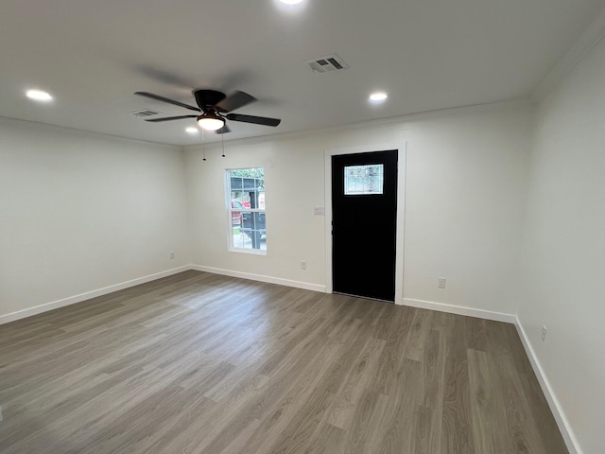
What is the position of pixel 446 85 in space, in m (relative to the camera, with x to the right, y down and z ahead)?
(1.27, -1.25, 2.45)

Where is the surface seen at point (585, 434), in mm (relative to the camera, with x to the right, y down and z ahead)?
(1500, 1100, 1471)

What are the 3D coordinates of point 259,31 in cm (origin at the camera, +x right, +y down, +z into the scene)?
(-25, -113, 160)

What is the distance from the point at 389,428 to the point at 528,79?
9.67 ft

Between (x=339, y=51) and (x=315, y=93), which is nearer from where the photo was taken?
(x=339, y=51)

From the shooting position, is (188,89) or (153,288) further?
(153,288)

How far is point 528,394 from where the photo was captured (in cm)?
205

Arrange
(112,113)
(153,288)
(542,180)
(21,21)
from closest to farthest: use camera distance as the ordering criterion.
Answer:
(21,21), (542,180), (112,113), (153,288)

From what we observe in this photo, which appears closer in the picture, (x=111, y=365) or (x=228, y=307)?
(x=111, y=365)

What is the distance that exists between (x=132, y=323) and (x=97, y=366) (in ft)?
2.89

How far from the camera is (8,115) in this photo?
127 inches

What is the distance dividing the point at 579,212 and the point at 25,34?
3443 mm

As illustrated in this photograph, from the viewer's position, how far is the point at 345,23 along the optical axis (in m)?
1.53

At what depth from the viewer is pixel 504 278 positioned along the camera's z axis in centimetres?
314

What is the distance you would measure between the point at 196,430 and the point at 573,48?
3468 mm

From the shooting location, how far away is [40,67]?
1.99 m

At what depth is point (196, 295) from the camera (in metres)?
4.24

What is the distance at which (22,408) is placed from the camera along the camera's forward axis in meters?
2.01

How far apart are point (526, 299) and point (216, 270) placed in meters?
4.71

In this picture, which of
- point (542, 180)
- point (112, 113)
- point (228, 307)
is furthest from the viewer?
point (228, 307)

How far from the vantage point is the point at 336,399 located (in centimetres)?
205

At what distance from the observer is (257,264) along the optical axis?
491 cm

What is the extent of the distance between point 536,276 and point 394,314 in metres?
1.50
